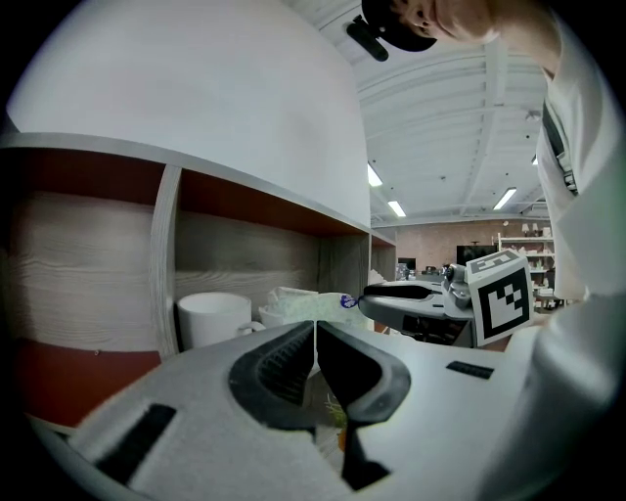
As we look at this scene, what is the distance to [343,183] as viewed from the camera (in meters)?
0.459

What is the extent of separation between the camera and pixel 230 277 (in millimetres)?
214

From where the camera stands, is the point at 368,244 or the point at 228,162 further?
the point at 368,244

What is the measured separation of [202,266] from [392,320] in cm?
25.6

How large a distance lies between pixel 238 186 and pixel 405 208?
4897 millimetres

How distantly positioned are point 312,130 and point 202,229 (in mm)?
377

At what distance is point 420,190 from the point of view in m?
2.798

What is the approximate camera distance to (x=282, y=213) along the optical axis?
19.1 centimetres

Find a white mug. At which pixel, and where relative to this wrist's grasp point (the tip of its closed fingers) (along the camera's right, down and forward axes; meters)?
(211, 318), offset (-0.100, 0.009, 0.001)

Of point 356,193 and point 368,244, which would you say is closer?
point 368,244

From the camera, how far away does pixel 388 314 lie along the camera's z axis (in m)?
0.145

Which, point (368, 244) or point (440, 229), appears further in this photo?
point (440, 229)

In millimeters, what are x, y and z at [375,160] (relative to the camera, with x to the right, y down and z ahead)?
(1023, -1491, 2145)

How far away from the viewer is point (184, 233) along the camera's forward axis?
16.5 centimetres

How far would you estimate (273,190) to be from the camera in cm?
13.1

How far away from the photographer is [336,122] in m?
0.445

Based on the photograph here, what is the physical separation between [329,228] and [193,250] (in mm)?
225

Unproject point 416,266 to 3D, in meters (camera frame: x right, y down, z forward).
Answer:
(3.340, 0.542, 4.245)
